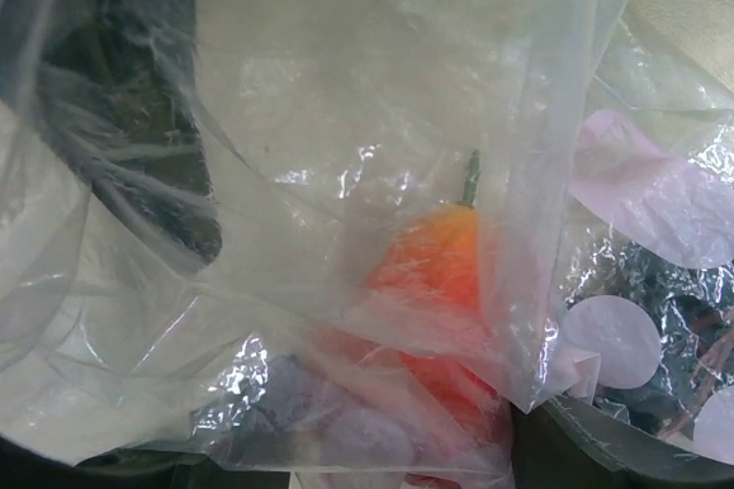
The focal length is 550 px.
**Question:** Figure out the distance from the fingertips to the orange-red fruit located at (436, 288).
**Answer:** 25 millimetres

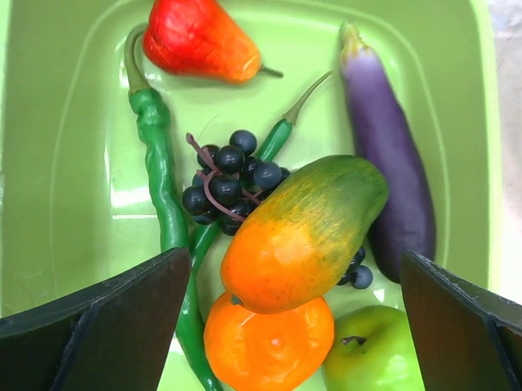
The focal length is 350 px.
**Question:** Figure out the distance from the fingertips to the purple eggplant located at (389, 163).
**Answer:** 127 millimetres

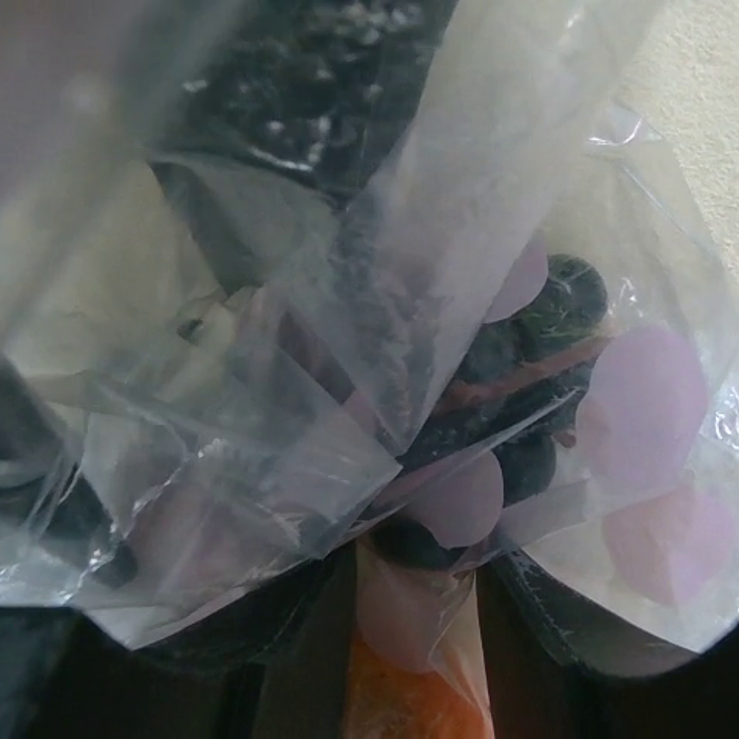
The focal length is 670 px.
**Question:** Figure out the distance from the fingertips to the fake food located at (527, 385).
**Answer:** 46 millimetres

